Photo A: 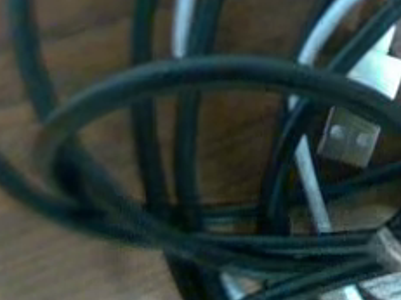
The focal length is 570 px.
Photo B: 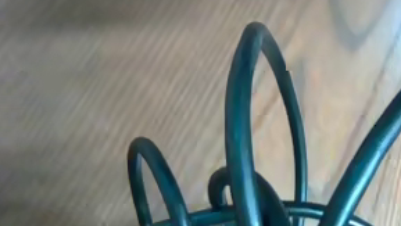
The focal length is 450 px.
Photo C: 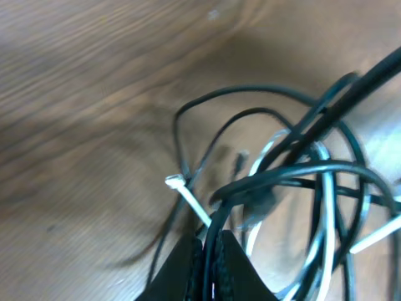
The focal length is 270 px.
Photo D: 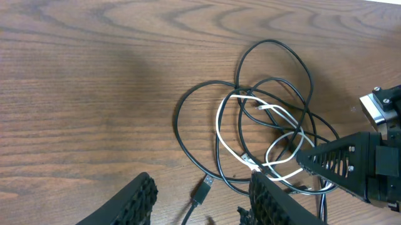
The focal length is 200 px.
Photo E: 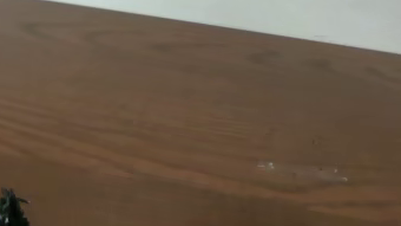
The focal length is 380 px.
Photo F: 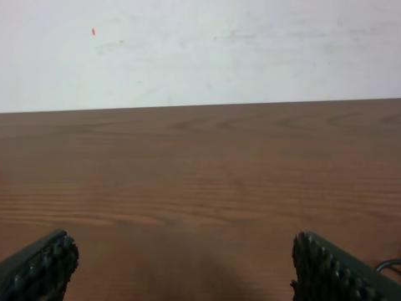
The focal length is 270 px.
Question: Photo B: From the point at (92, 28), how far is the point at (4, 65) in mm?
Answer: 54 mm

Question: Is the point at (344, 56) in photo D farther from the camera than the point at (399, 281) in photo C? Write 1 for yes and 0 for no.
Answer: 1

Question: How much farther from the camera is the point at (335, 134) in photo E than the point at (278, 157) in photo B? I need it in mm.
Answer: 116 mm

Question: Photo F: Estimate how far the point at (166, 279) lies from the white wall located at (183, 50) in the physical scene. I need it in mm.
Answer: 439 mm

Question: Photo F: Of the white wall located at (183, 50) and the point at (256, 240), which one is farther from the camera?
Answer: the white wall located at (183, 50)

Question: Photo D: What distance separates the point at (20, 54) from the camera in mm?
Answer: 262 mm

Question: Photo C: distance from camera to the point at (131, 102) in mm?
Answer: 289 mm

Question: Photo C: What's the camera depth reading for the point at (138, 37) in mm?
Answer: 317 mm

